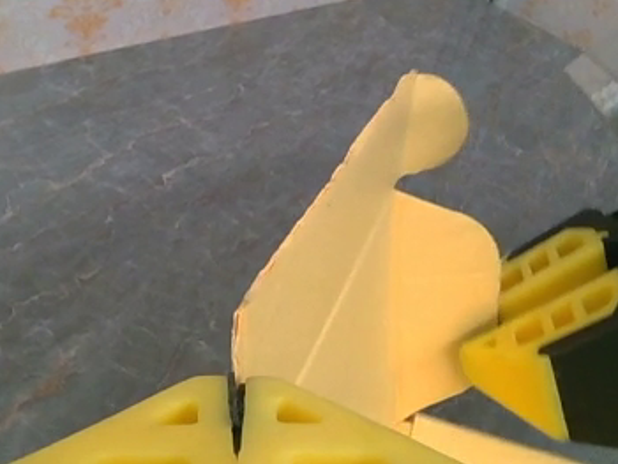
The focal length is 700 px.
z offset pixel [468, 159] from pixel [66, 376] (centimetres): 20.1
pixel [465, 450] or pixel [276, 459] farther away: pixel [465, 450]
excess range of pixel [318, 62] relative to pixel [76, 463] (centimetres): 50.3
